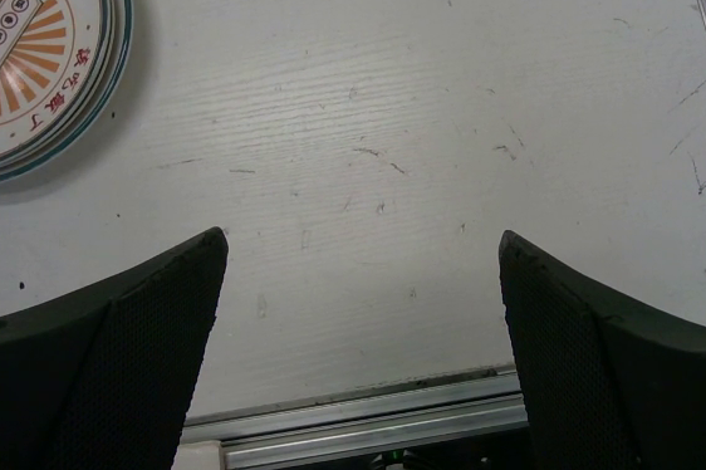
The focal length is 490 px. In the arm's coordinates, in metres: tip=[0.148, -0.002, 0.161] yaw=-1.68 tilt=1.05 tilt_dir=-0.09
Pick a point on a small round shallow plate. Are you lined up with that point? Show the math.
Small round shallow plate: pixel (44, 13)
Where the gripper would land if it went straight down: (382, 255)
Error right in the image ≈ -0.221 m
Error up in the image ≈ 0.156 m
Image right, in the arm's axes = (cos(yaw), sin(yaw)) = (cos(-1.68), sin(-1.68)) = (-0.109, -0.994)
Image up, in the arm's axes = (-sin(yaw), cos(yaw)) = (0.994, -0.109)
Move = error right × image right + error up × image up = -0.221 × (-0.109, -0.994) + 0.156 × (0.994, -0.109) = (0.179, 0.203) m
New position = tip + move = (0.148, -0.002) + (0.179, 0.203) = (0.327, 0.201) m
Distance to move = √(0.179² + 0.203²) = 0.271 m
Lined up (within 0.02 m)? 0.271 ≥ 0.02, so no
